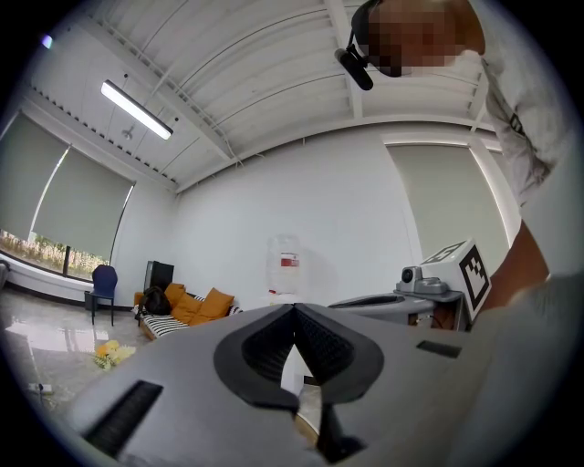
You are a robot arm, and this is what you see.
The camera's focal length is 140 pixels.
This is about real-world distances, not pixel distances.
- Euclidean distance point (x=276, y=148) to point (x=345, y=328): 236 centimeters
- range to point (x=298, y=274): 108 centimeters
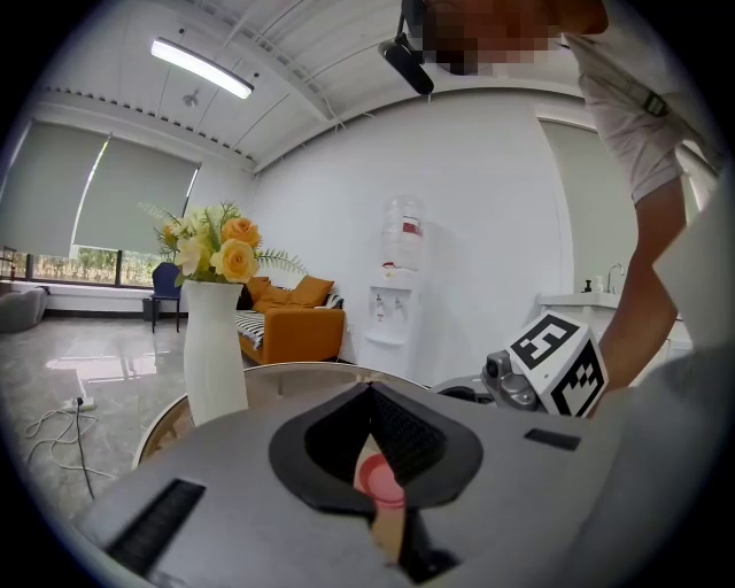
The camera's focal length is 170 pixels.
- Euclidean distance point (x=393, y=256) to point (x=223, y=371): 97 centimeters
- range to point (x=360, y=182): 152 centimeters
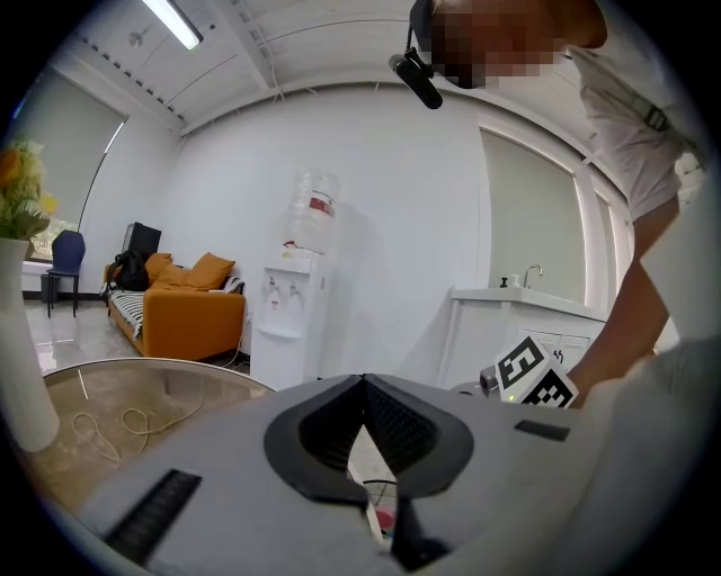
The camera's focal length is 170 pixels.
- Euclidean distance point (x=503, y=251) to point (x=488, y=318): 78 centimeters
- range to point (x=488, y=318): 61 centimeters
